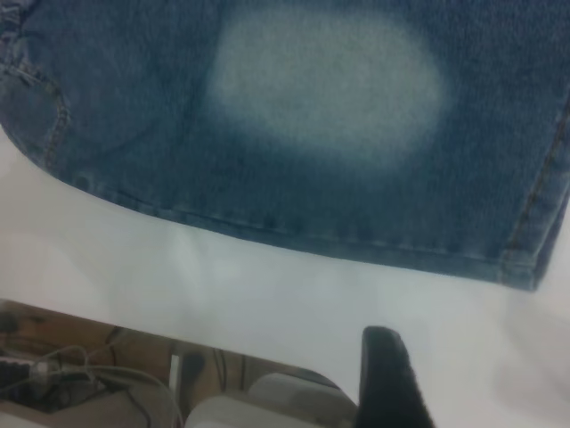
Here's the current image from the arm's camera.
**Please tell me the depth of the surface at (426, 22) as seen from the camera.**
32.9 cm

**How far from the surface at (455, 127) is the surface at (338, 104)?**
7.4 cm

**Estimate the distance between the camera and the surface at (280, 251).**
36.9 cm

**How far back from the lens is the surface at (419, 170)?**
32.8 cm

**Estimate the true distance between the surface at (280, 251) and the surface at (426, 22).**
17.1 cm

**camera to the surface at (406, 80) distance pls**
33.3 cm

